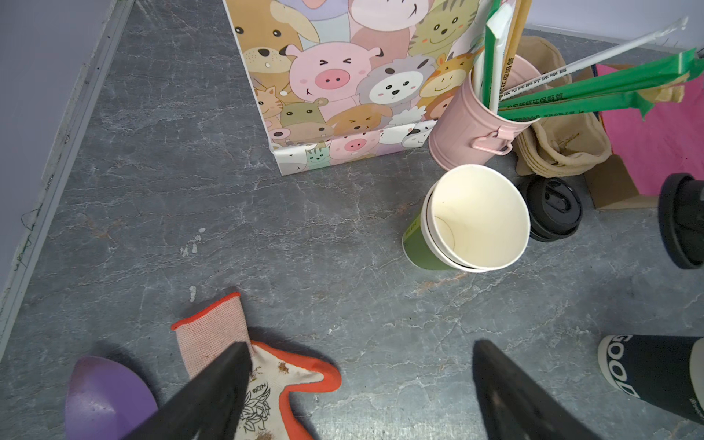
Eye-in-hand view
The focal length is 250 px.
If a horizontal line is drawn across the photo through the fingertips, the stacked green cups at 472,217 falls above it.
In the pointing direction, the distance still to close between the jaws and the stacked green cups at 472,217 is 0.183 m.
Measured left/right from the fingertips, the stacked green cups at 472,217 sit 0.131 m right.
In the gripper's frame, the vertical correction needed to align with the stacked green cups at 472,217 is 0.036 m down.
